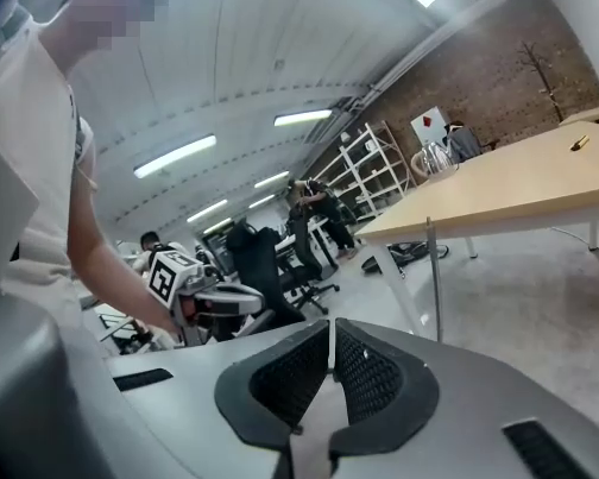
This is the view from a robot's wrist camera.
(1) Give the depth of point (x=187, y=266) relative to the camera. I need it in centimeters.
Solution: 26.9 cm.
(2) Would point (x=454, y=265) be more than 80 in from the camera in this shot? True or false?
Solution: False.
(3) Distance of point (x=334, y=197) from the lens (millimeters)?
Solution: 2685 mm.
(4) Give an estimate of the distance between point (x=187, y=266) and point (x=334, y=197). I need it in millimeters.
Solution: 2610 mm.
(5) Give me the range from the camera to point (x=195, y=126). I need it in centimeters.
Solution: 202.0 cm.
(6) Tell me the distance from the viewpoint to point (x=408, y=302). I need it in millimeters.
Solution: 690 mm.
